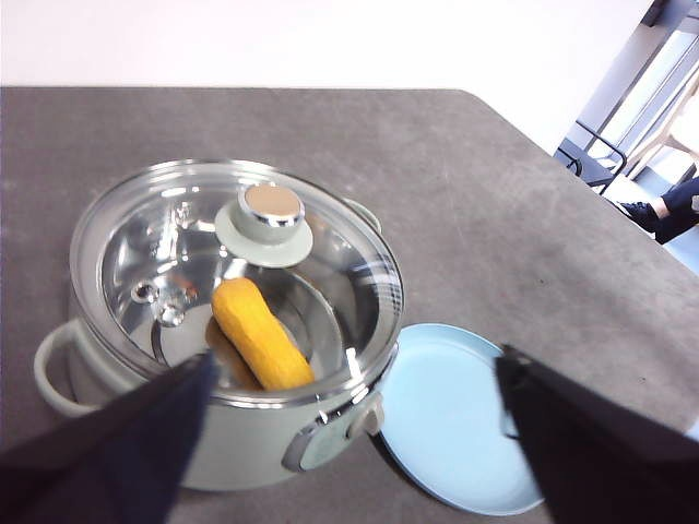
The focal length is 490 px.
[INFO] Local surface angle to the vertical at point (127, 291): 24 deg
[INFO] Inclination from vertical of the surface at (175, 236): 27 deg
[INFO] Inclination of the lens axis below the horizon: 41 deg
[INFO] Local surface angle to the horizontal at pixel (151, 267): 68 deg
